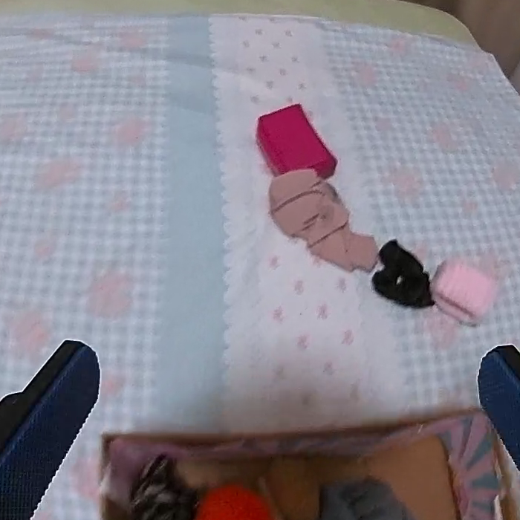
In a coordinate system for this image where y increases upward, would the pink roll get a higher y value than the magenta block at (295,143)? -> no
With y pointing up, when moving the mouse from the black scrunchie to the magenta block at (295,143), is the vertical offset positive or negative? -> positive
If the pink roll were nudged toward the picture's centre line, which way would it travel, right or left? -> left
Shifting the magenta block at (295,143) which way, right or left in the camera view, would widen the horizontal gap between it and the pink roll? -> left
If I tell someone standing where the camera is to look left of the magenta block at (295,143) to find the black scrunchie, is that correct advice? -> no
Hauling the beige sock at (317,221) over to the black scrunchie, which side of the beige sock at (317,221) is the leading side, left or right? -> right
